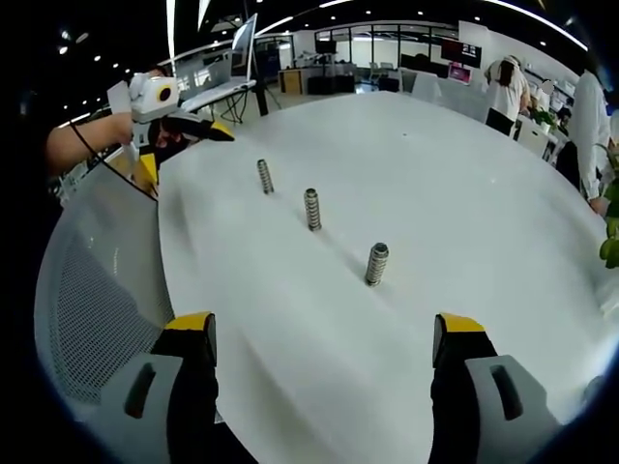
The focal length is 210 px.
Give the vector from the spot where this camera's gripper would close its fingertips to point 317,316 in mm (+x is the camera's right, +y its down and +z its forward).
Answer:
(-5, 21, 54)

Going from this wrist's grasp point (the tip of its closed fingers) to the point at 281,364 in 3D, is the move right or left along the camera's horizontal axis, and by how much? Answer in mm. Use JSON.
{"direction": "left", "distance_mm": 36}

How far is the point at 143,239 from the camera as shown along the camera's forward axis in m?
0.26

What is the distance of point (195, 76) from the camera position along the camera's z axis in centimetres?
297.0

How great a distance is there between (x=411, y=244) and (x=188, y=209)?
362 millimetres

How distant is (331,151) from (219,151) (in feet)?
1.02

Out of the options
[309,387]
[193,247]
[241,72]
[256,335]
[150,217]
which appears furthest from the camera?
[241,72]

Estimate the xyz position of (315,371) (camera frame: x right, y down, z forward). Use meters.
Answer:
(-0.002, 0.122, 0.143)

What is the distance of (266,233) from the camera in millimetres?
259

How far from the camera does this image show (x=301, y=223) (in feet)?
0.87

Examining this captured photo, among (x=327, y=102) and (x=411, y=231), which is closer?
(x=411, y=231)

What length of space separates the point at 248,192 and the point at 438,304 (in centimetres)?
31.7

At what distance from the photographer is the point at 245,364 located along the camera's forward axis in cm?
14.8

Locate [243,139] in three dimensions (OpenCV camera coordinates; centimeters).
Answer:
(-21.4, -25.3, 51.9)

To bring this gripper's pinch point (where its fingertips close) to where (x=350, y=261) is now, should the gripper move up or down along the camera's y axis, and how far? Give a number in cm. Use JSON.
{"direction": "up", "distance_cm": 2.5}

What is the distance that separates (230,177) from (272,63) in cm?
553.1

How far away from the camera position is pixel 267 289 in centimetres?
20.3

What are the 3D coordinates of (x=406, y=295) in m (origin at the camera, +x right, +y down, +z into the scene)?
(0.089, 0.068, 0.185)

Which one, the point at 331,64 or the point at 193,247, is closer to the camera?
the point at 193,247

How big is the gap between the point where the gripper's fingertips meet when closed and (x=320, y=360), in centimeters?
5.8

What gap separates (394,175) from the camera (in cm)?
33.2

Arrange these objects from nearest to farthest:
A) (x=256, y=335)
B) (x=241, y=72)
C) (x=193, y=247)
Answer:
(x=256, y=335) → (x=193, y=247) → (x=241, y=72)

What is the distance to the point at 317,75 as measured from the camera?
12.415ft

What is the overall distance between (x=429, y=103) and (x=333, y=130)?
73.1 cm

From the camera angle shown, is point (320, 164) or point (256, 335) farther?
point (320, 164)

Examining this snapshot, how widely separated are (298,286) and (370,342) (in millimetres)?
92

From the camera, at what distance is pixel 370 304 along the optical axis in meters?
0.18
